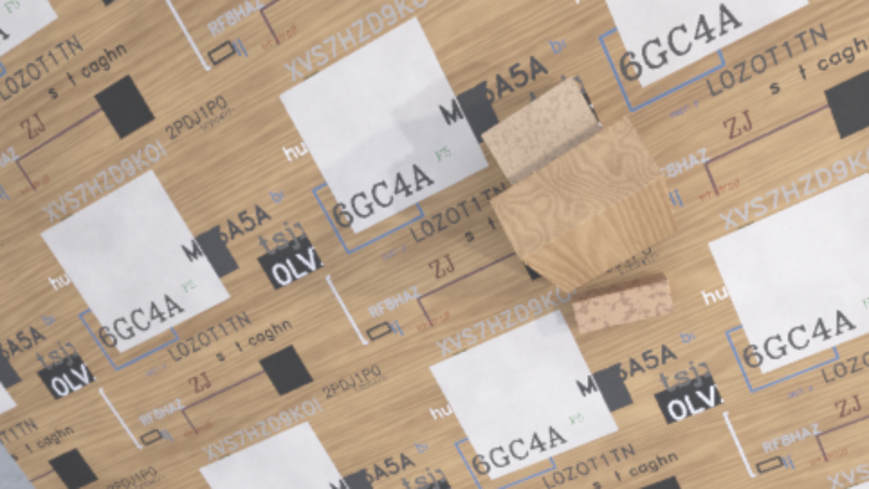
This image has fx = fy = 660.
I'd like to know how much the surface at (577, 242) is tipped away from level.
About 60 deg
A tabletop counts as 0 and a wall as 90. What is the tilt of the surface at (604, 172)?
About 30 deg
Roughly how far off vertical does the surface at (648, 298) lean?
About 90 deg
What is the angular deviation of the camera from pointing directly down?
About 15 deg
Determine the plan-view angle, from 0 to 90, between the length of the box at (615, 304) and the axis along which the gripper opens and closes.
About 15 deg
